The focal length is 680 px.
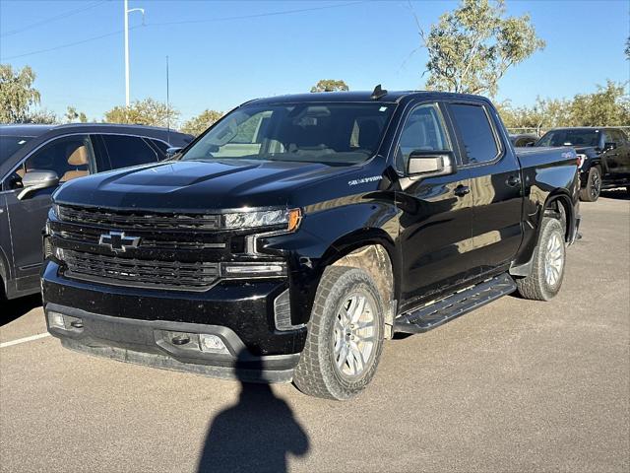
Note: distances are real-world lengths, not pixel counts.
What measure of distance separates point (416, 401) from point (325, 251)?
122cm

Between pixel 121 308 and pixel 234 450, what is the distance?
1.02m

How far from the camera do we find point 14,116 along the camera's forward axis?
37969 mm

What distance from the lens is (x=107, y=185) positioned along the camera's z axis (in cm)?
417

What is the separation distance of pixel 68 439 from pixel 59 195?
1.52m

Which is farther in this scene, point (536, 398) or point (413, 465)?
point (536, 398)

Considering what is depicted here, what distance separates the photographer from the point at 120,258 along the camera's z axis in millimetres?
3955

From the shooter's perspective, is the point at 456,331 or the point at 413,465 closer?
the point at 413,465

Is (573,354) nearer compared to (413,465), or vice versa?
(413,465)

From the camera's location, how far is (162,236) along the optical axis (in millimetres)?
3801

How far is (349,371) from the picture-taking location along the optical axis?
14.0ft

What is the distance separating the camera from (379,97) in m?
5.27

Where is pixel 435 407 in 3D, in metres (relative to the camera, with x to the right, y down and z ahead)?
(0.76, 1.08, 4.28)

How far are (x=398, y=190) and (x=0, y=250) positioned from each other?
3472 mm

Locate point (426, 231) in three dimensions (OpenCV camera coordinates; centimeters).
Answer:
(80, -4, 488)

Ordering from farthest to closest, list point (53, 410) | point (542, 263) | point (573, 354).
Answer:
point (542, 263) → point (573, 354) → point (53, 410)

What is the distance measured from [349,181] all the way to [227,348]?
1.31m

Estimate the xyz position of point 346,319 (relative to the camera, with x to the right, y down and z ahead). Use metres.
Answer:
(0.19, 0.52, 4.23)

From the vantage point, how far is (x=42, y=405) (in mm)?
4312

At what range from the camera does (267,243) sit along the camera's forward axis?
12.2ft

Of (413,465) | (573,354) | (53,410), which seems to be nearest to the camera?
(413,465)

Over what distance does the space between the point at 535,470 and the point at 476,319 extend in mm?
2908

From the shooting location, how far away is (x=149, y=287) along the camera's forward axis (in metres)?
3.86
